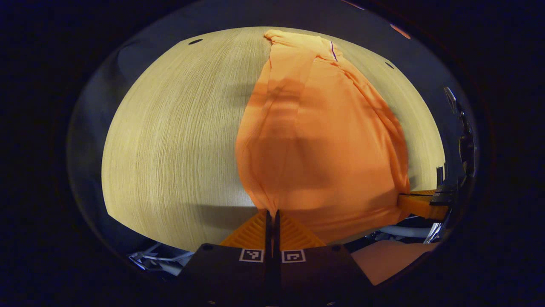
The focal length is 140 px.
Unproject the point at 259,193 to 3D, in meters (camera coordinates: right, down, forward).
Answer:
(-0.014, 0.046, 0.149)

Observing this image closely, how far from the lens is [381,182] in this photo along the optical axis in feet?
0.53

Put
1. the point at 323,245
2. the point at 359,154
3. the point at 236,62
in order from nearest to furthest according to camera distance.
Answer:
the point at 323,245, the point at 359,154, the point at 236,62

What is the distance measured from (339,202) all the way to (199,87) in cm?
29.2

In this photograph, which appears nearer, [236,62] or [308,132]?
[308,132]

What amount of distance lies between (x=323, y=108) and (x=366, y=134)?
84 millimetres

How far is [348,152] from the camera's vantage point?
16.9 centimetres

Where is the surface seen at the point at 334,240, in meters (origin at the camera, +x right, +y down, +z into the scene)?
(0.086, 0.130, 0.140)

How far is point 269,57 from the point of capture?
20.7cm

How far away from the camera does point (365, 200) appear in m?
0.15

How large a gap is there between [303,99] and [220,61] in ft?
0.67

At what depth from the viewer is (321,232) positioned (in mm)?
143

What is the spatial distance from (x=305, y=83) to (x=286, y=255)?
0.25m

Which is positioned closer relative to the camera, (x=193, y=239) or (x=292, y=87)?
(x=193, y=239)

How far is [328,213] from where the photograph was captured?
5.83 inches

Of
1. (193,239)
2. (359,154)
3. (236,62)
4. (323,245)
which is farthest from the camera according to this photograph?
(236,62)

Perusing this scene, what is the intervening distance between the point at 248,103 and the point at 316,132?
0.339ft

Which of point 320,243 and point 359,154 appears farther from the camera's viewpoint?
point 359,154

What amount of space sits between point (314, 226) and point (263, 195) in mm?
78

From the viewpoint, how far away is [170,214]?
132 millimetres

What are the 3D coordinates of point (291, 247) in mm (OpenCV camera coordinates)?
(14, 74, 78)

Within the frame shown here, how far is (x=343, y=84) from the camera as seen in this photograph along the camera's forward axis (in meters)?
0.20

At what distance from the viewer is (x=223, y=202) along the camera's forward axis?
0.476 feet
